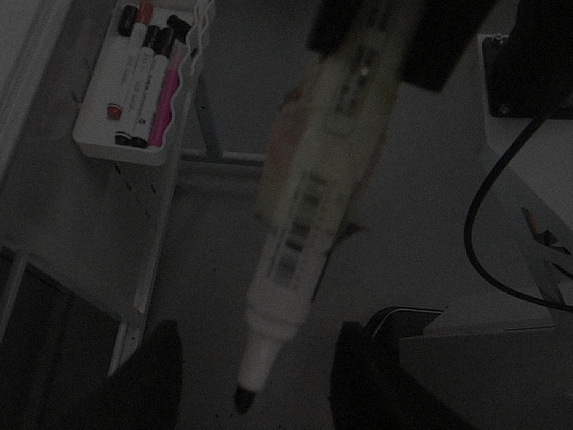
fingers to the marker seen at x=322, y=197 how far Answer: 4.3cm
